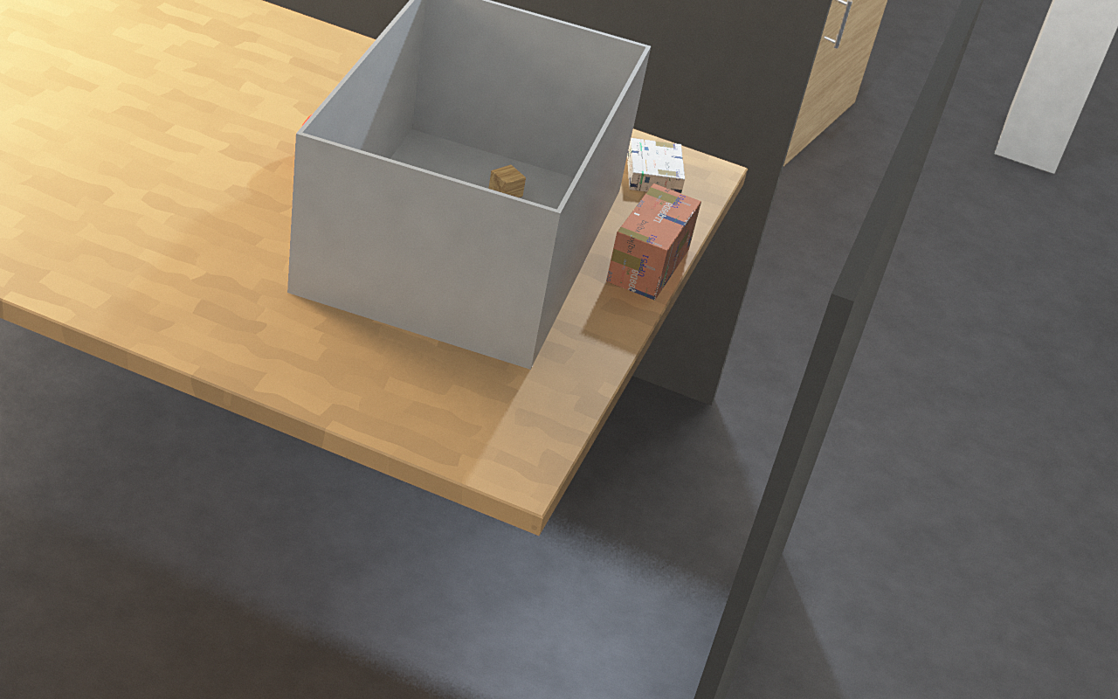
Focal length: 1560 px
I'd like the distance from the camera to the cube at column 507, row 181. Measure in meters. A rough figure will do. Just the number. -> 2.0
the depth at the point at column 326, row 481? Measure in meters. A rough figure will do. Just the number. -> 2.5
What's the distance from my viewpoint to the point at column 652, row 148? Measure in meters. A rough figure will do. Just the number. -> 2.1
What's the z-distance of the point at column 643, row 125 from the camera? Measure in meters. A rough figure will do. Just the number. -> 2.6
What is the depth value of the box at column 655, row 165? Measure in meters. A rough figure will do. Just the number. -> 2.1
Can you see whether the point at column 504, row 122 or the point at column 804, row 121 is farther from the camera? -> point at column 804, row 121
